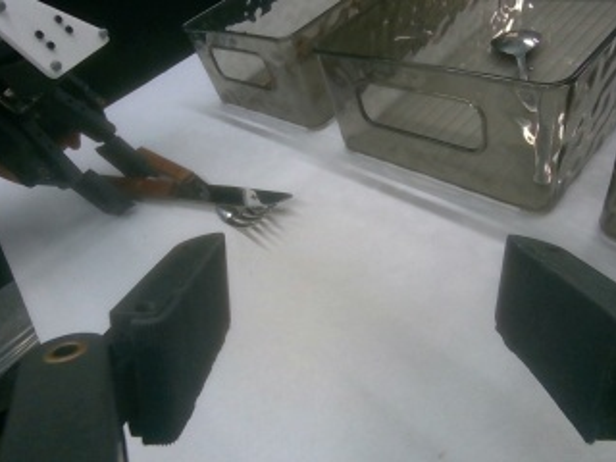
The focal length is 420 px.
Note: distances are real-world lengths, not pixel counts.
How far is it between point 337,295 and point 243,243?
81 mm

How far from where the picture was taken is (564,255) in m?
0.084

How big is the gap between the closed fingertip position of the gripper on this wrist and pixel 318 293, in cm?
11.8

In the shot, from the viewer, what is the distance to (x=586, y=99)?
0.183 meters

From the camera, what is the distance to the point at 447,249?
0.722 ft

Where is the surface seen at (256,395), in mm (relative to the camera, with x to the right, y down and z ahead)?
(-24, 78, 197)

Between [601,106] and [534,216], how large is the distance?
62 millimetres

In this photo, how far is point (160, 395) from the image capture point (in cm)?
6.8

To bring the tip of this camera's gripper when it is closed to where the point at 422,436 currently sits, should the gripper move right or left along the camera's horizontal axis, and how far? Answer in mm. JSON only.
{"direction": "right", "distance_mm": 32}

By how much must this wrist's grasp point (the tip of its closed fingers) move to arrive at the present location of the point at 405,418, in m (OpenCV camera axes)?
(0.027, 0.069, 0.058)

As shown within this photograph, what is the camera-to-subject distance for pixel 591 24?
1.054 feet

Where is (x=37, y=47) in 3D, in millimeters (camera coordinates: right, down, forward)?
(-159, -108, 250)

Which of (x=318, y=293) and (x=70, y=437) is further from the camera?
(x=318, y=293)

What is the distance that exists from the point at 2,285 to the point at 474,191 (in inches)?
59.16

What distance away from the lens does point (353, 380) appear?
0.616 ft

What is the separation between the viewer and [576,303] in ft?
0.236

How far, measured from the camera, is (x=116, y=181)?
35.7cm

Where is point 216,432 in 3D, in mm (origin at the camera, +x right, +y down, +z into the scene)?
(-42, 92, 191)

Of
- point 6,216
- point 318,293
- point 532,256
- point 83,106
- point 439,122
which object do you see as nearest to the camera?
point 532,256

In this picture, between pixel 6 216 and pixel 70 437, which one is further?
pixel 6 216

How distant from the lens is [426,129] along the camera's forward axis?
0.934ft

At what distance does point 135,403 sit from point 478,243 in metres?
0.190

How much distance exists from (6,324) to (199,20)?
4.323 ft

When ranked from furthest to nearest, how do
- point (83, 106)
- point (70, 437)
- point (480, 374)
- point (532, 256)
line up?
1. point (83, 106)
2. point (480, 374)
3. point (532, 256)
4. point (70, 437)

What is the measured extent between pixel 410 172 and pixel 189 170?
0.571 ft

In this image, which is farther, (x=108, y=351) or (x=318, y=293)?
(x=318, y=293)

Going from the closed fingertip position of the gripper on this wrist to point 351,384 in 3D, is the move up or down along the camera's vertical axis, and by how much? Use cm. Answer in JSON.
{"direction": "down", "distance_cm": 6.0}
